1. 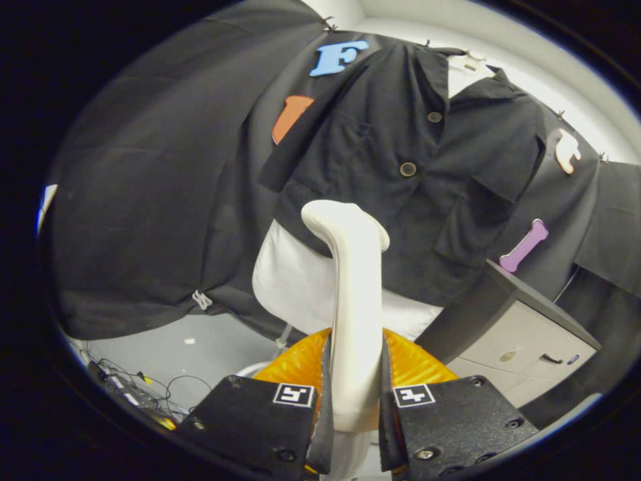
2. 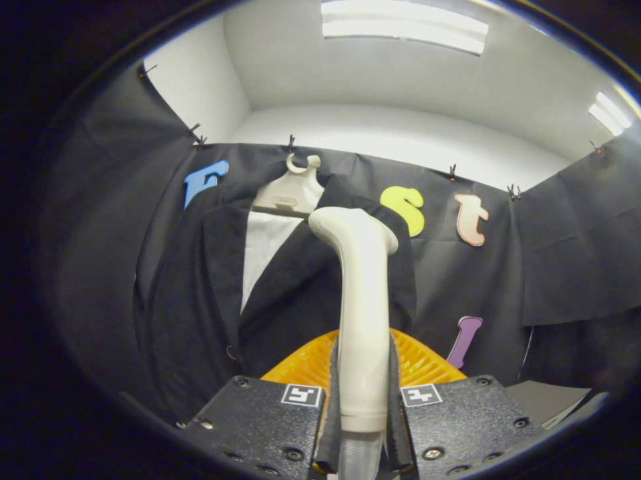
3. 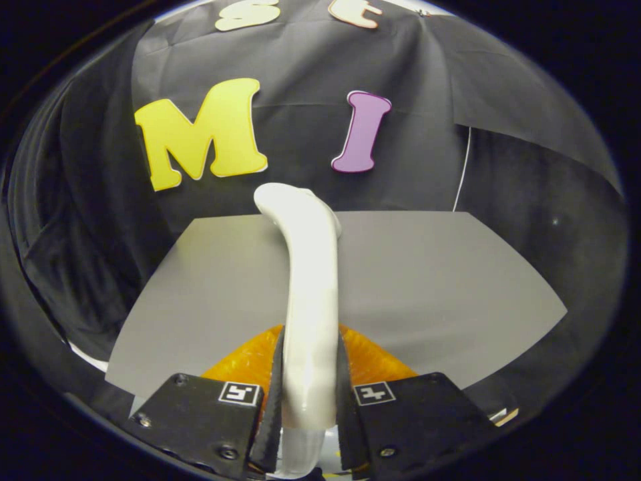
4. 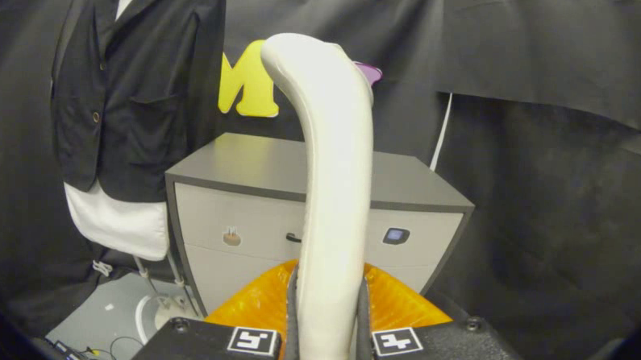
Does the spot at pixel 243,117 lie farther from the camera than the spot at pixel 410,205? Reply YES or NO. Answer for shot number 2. YES.
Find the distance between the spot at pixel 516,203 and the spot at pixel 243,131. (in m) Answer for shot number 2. 2.174 meters.
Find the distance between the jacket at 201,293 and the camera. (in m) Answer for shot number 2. 0.250 meters.
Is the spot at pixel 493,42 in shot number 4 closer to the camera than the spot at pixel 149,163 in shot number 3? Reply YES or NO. NO.
